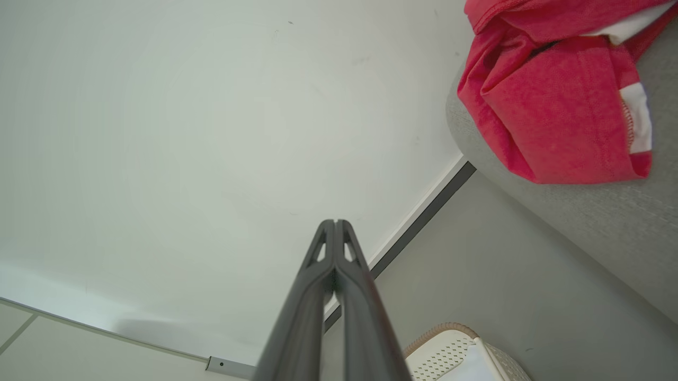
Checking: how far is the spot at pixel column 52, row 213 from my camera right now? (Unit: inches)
26.7

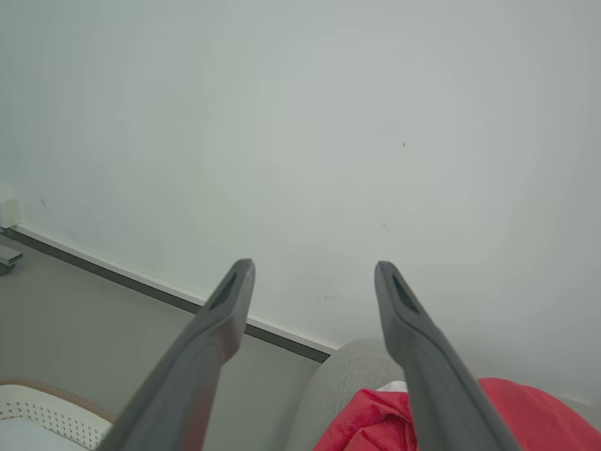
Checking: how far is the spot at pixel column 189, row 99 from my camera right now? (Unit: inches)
25.4

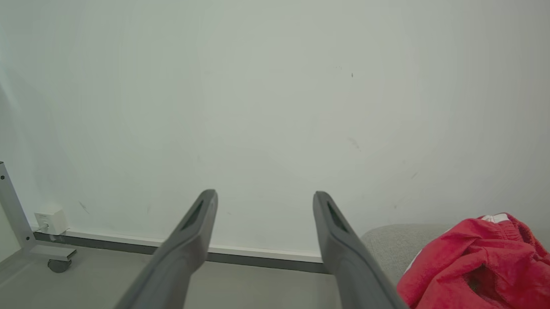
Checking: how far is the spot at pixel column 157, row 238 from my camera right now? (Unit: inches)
31.9

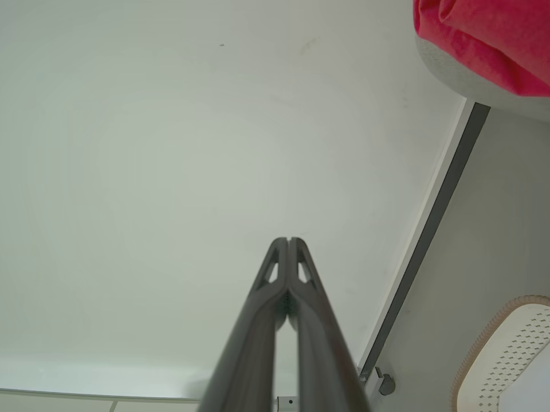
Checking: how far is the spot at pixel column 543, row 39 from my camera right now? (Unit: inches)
5.8

